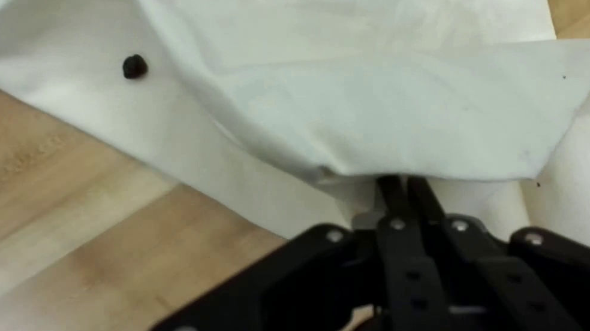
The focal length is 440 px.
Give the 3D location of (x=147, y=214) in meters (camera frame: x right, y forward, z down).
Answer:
(-0.088, 0.272, 0.029)

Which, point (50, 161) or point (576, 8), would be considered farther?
point (576, 8)

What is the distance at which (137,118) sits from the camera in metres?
0.26

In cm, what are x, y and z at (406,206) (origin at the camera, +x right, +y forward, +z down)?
(3.6, 13.8, 1.3)

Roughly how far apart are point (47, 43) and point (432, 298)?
241 mm

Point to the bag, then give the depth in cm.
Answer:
(397, 116), 16.7 cm

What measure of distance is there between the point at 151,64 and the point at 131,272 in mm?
126

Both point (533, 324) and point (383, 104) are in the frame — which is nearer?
point (533, 324)

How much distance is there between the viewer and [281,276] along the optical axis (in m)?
0.10

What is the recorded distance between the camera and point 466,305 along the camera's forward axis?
0.10m

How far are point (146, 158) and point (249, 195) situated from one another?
0.07m

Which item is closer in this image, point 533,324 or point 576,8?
point 533,324

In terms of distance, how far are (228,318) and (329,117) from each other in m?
0.10

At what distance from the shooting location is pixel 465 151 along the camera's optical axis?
0.16 metres

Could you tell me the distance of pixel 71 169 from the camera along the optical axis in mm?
259

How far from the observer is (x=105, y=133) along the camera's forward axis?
258mm

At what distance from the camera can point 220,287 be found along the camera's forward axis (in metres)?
0.10

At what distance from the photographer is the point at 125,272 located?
276 mm
